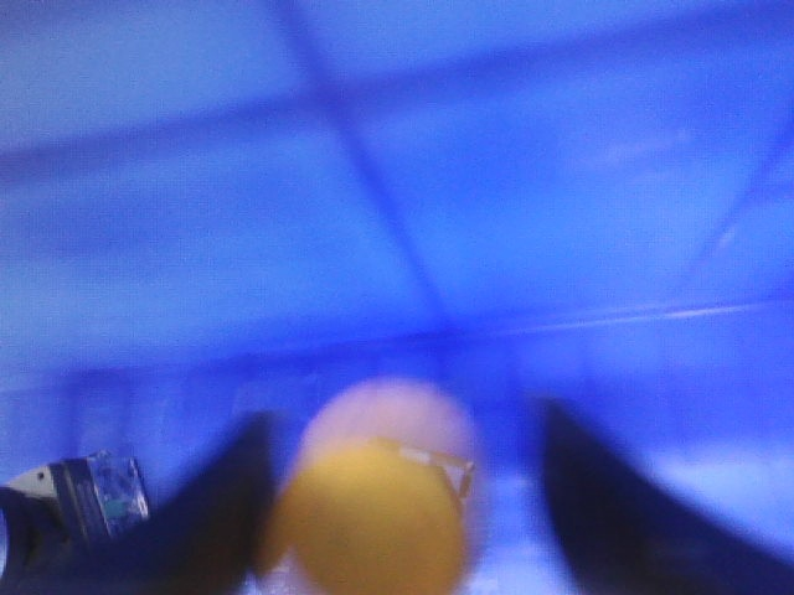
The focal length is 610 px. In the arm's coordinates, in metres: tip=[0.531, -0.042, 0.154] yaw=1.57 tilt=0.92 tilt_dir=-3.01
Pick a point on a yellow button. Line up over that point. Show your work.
Yellow button: at (374, 513)
Going straight down, the gripper lands at: (408, 450)
Gap right in the picture: about -0.006 m
Gap up in the picture: about -0.012 m
Picture right, in the arm's axes = (cos(yaw), sin(yaw)) = (cos(1.57), sin(1.57)) = (0.001, 1.000)
Picture up, in the arm's axes = (-sin(yaw), cos(yaw)) = (-1.000, 0.001)
Move = gap right * picture right + gap up * picture up = -0.006 * (0.001, 1.000) + (-0.012) * (-1.000, 0.001) = (0.012, -0.006) m
New position = tip + move = (0.531, -0.042) + (0.012, -0.006) = (0.543, -0.048) m
Distance to move = sqrt(0.012^2 + (-0.006)^2) = 0.013 m
Already lined up (within 0.02 m)? 0.013 < 0.02, so yes
